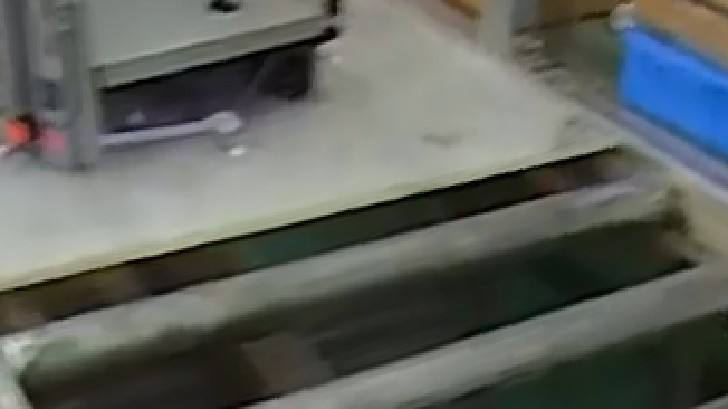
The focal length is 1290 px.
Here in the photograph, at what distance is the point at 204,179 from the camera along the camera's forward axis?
3.440ft

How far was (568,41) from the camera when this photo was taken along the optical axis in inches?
53.00

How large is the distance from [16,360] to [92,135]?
27.3 centimetres

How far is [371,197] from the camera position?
108.2cm

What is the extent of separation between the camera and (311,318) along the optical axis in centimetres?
98.3

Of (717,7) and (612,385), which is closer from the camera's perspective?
(612,385)

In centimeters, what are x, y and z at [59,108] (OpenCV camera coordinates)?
(-24.4, -7.7, 105.6)

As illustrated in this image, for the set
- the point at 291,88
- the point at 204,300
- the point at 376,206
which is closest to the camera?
the point at 204,300

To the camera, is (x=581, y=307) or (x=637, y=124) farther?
(x=637, y=124)

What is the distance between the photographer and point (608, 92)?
1344 millimetres

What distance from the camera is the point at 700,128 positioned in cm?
114.0

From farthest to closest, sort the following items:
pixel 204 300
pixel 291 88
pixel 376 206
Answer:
pixel 291 88, pixel 376 206, pixel 204 300

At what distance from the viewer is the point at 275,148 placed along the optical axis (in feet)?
3.744

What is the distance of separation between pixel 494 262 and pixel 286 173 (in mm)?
188

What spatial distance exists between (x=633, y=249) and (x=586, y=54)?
281 mm

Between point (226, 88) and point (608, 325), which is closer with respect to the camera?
point (608, 325)

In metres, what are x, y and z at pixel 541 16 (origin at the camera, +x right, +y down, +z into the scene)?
(0.208, -0.219, 1.510)

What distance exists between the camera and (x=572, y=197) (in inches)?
44.17

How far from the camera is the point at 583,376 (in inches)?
38.11

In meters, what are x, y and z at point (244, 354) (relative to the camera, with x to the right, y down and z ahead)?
(-0.089, 0.112, 0.973)

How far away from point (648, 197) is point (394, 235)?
0.798 ft

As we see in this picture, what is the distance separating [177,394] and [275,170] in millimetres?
217

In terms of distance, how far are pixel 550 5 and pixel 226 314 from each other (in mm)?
674
